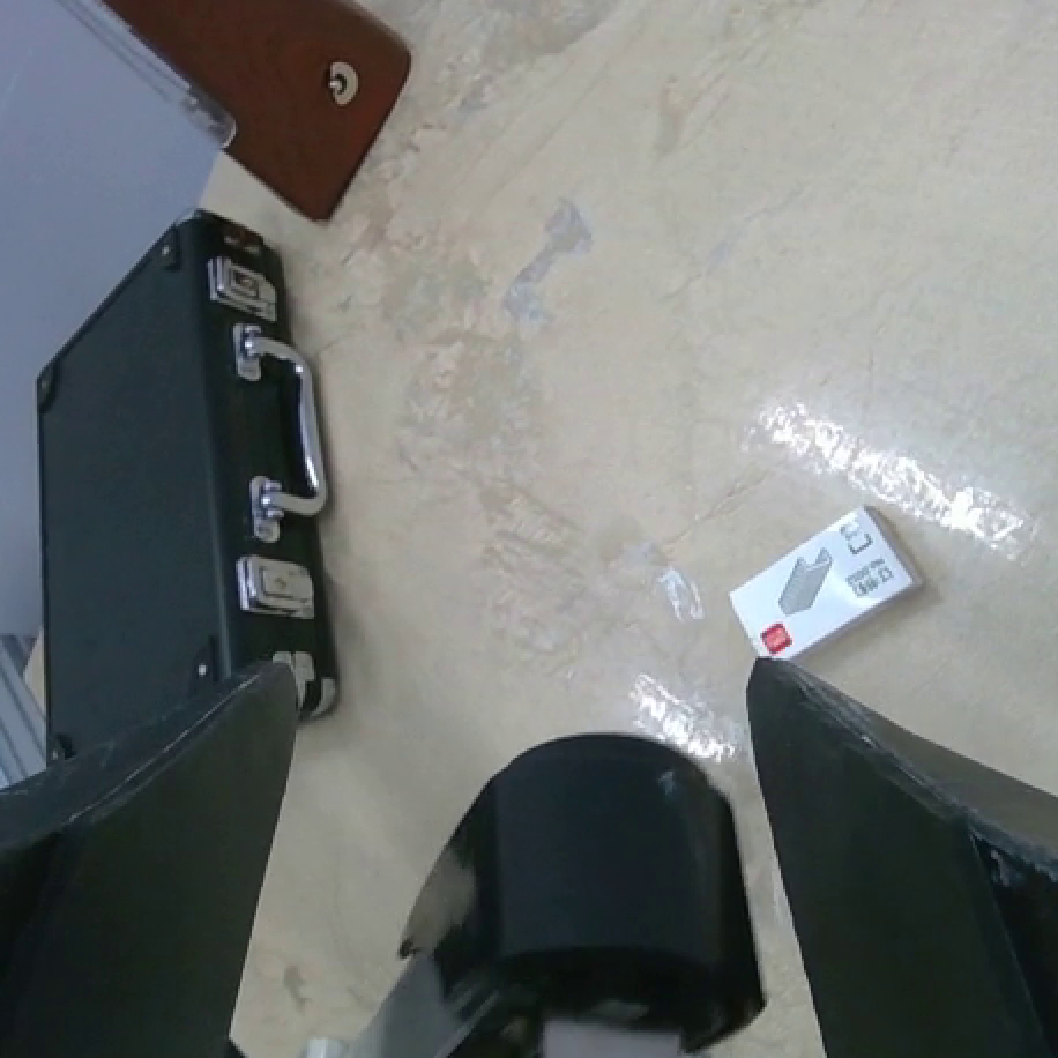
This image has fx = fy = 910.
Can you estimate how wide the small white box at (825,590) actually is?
30 millimeters
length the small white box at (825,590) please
55 millimeters
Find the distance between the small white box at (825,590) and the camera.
288 millimeters
